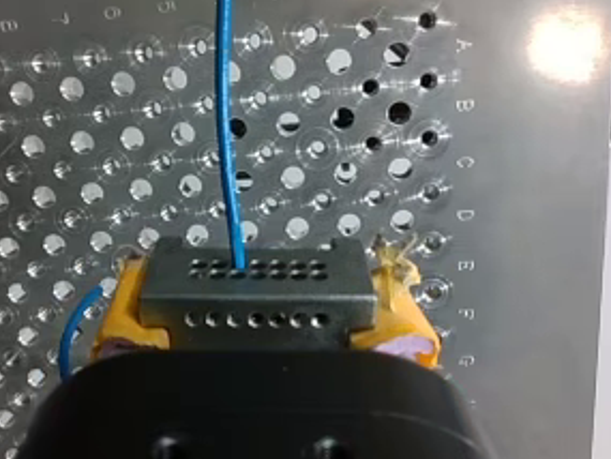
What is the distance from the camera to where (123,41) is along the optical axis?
0.771 ft

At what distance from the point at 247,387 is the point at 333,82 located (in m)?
0.17

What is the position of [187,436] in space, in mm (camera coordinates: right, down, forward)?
(-14, 25, 75)

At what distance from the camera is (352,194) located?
0.823 ft

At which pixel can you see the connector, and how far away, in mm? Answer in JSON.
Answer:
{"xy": [256, 292], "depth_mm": 117}

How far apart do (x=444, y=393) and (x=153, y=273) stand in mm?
60

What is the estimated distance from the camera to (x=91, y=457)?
0.07 m

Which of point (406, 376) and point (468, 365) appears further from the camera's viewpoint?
point (468, 365)

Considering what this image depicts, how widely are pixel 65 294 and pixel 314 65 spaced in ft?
0.46

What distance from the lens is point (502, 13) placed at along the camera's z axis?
0.756ft

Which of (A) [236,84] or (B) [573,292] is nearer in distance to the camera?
(A) [236,84]

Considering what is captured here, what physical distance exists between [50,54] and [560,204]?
20.3 centimetres

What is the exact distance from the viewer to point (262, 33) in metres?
0.23

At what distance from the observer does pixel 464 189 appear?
10.13 inches

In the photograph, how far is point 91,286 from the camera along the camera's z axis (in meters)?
0.27

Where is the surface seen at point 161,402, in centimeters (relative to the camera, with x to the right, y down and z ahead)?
(-1.8, 2.2, 8.0)

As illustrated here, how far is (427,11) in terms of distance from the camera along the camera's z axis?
0.757 feet

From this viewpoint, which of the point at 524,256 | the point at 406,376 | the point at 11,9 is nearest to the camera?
the point at 406,376

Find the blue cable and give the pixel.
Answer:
(224, 119)
